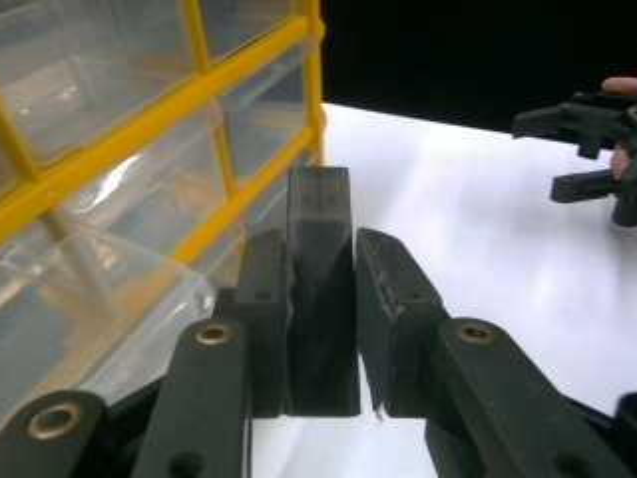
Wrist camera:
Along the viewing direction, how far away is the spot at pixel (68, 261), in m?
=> Approx. 0.205 metres
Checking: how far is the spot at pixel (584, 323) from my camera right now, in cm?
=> Approx. 38.0 centimetres
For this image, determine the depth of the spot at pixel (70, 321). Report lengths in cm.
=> Approx. 21.8 centimetres
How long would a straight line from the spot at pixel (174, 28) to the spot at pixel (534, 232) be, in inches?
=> Approx. 15.5 inches
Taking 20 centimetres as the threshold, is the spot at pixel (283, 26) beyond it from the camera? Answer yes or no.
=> Yes
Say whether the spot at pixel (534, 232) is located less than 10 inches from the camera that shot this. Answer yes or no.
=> No
